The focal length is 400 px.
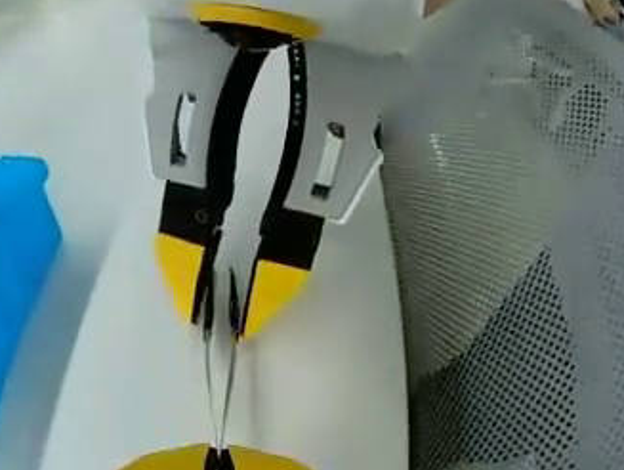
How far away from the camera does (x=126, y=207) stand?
223mm

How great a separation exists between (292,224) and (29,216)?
0.130 metres

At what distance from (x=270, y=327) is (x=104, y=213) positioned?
0.123 metres

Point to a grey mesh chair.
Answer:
[584, 327]

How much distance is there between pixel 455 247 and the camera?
22.7 centimetres

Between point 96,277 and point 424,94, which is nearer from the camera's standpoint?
point 96,277

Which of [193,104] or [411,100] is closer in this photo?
[193,104]

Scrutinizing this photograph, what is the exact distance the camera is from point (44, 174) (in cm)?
16.9

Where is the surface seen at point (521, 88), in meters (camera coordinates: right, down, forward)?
(0.134, -0.088, 0.213)

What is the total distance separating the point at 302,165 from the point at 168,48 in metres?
0.062

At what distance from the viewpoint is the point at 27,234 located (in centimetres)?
16.1

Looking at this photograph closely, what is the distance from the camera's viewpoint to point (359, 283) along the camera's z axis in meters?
0.214

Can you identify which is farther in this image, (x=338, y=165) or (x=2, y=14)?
(x=2, y=14)

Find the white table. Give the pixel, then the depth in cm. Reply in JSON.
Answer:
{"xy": [84, 115], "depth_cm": 27.8}

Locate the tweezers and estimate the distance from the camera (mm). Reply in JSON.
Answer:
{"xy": [228, 373], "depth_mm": 171}

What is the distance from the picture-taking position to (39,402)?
0.465ft

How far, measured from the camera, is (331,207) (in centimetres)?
14.8

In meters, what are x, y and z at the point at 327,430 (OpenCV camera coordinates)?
(0.010, 0.085, 0.162)

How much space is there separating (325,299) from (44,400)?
14.7 centimetres

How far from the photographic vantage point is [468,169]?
0.238 metres
